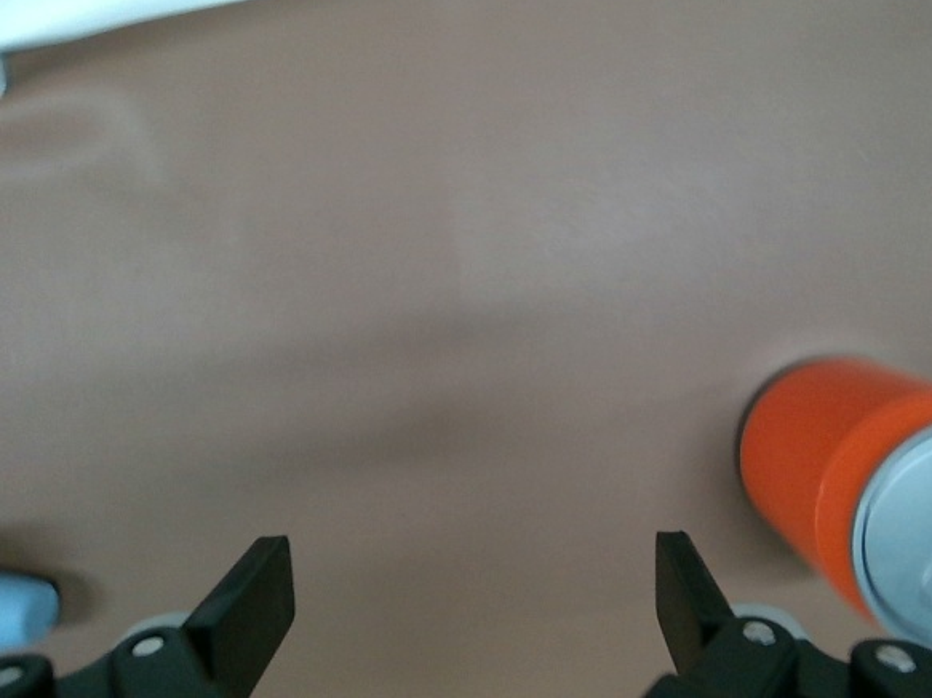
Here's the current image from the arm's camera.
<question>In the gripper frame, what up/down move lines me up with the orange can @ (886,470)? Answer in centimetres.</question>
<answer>6.5 down</answer>
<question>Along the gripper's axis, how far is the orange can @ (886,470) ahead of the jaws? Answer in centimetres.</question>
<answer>22.2</answer>
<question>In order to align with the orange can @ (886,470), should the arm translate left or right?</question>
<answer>right</answer>
